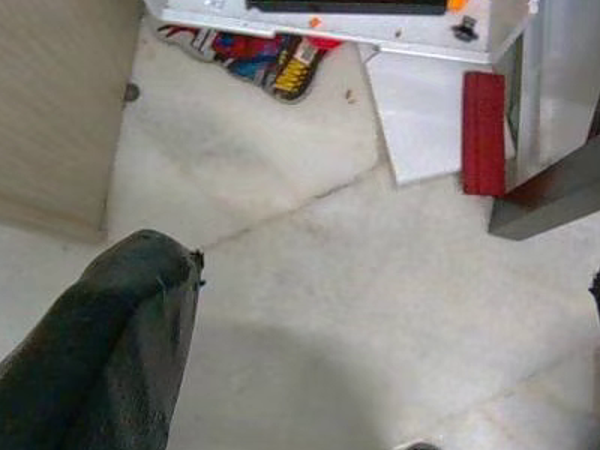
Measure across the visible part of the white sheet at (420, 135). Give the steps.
True span ≈ 14.0 cm
Endpoints: (415, 181), (429, 57)
Span in the image = √((429 - 415)² + (181 - 57)²) = 125 px
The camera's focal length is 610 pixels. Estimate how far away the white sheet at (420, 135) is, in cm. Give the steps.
Depth = focal length · true span / span in the image = 610 · 14.0 / 125 = 68.3 cm
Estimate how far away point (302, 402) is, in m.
0.656
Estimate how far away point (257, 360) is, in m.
0.658
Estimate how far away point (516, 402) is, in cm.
67.2
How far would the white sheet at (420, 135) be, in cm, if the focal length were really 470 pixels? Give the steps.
Depth = focal length · true span / span in the image = 470 · 14.0 / 125 = 52.6 cm
